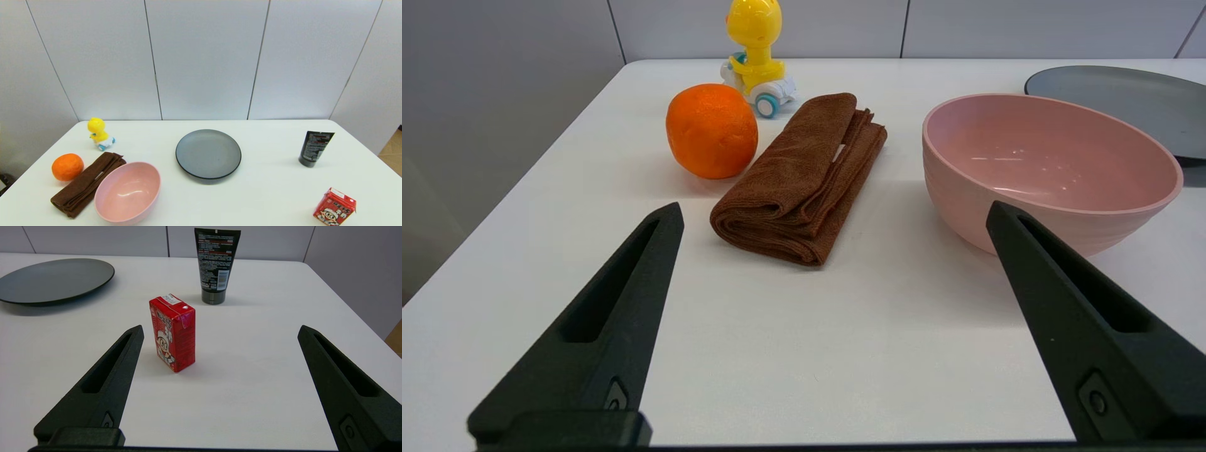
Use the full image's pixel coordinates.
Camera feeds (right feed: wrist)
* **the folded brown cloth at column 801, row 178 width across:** 8.3 cm.
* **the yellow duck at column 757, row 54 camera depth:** 41.6 cm.
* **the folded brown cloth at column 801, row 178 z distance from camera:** 29.6 cm.
